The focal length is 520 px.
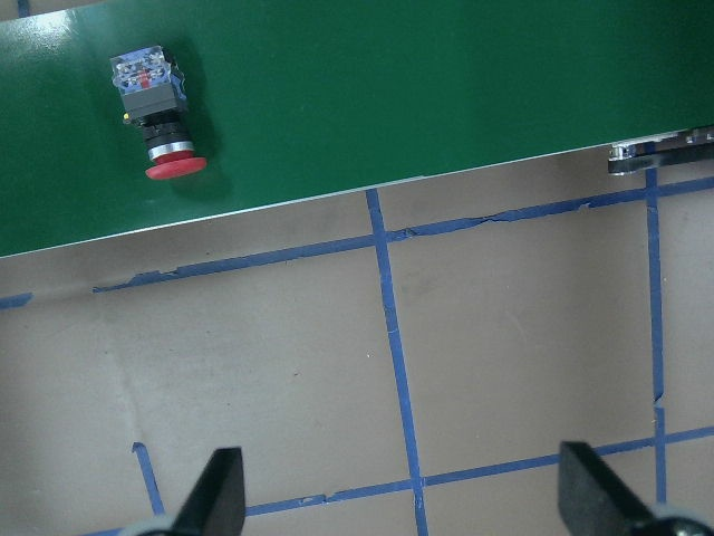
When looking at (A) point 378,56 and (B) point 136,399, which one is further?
(B) point 136,399

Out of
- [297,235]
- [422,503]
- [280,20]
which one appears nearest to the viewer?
[280,20]

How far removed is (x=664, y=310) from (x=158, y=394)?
46.4 cm

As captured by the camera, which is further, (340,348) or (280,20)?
(340,348)

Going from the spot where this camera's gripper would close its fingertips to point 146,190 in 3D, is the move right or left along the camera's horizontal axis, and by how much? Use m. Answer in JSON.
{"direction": "left", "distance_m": 0.162}

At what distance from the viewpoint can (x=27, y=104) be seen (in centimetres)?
34.4

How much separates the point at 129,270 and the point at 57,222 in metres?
0.087

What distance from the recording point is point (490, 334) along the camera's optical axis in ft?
1.528

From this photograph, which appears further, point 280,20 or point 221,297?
point 221,297

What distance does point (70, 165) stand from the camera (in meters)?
0.353

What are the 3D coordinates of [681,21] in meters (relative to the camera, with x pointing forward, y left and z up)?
(0.354, -0.219, 0.168)

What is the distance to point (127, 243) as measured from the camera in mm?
434

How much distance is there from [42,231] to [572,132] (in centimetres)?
37.8

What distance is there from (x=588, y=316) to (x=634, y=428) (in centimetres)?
12.6

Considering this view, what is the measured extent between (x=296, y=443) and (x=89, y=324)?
21.2 centimetres

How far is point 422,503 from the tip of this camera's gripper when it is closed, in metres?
0.382

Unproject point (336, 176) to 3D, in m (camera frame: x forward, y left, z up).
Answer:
(0.360, 0.019, 0.061)

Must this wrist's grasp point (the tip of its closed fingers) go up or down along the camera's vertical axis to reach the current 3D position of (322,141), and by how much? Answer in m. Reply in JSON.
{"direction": "up", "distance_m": 0.145}

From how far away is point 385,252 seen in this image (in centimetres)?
44.6

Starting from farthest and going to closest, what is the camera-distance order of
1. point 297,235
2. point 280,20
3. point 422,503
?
point 422,503 > point 297,235 > point 280,20

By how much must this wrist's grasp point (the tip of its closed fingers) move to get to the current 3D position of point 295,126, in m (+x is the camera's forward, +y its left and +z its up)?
(0.195, 0.058, 0.155)

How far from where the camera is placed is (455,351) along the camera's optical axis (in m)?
0.468

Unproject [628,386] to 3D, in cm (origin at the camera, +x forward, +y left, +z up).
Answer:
(48.3, -24.9, -11.5)

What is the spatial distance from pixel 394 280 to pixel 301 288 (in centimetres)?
8.1

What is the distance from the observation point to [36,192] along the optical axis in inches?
14.00

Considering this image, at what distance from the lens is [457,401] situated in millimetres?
478

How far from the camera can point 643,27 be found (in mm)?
353
